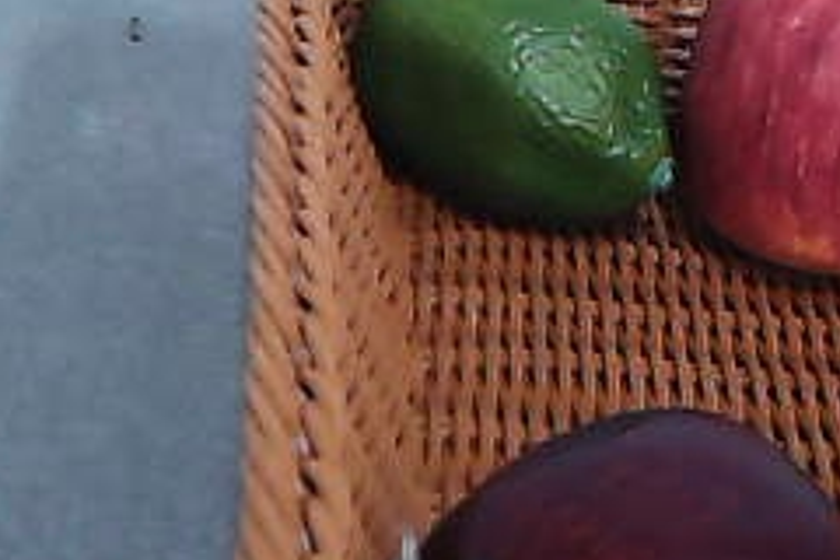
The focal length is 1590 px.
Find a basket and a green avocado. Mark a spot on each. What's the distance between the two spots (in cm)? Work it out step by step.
Basket: pixel (428, 337), depth: about 33.8 cm
Green avocado: pixel (509, 85), depth: about 35.0 cm
Offset across the image: about 5.8 cm
Depth offset = 35.0 - 33.8 = 1.2 cm
Total distance = sqrt(offset across the image^2 + depth offset^2) = sqrt(5.8^2 + 1.2^2) = 5.9 cm
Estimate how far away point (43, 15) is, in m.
0.459
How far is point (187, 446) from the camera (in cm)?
31.2
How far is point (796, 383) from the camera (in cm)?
34.3
